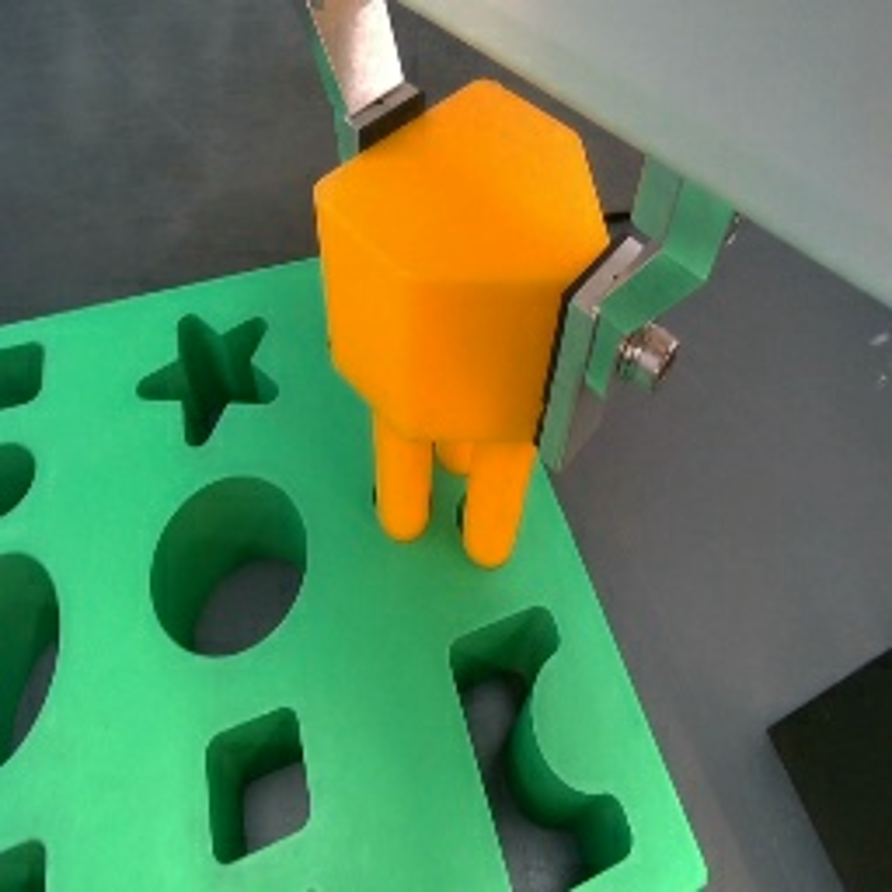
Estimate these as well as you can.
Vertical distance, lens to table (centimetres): 22.2
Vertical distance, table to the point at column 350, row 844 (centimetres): 4.7
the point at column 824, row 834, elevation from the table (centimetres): 0.0
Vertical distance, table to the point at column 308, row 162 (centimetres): 3.3
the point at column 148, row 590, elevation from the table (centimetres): 4.5
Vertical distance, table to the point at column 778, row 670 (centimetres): 0.0
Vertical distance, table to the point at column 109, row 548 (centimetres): 4.5
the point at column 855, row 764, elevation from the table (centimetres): 3.4
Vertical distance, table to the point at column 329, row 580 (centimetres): 4.6
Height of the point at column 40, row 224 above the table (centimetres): 2.7
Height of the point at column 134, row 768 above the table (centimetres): 4.6
